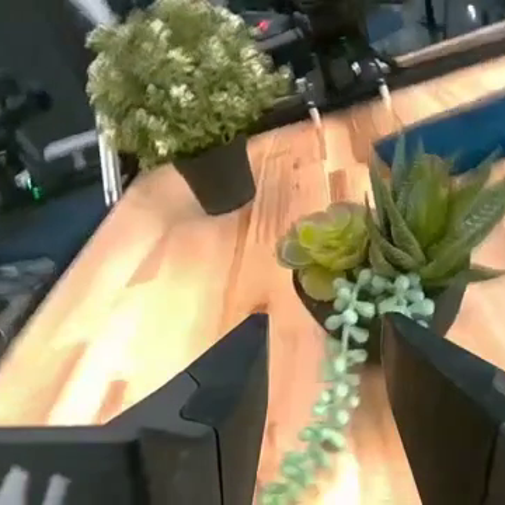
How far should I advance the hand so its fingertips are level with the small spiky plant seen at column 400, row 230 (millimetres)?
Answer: 107 millimetres along the approach axis.
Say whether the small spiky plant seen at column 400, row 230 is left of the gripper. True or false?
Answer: false
